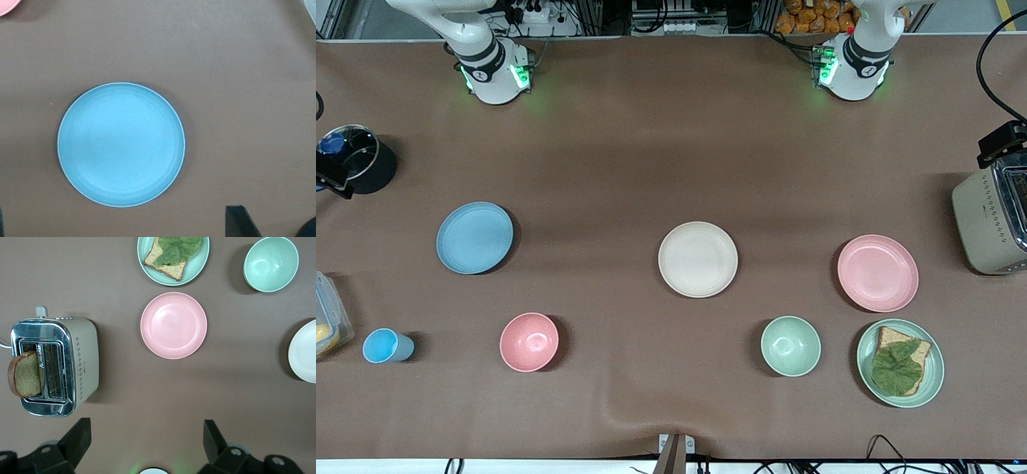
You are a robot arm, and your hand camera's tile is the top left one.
How far ahead, along the approach direction, is the blue plate located at (120,144) from the gripper fingers?
A) 43.5 centimeters
B) 13.5 centimeters
C) 29.5 centimeters
D) 19.9 centimeters
Answer:
A
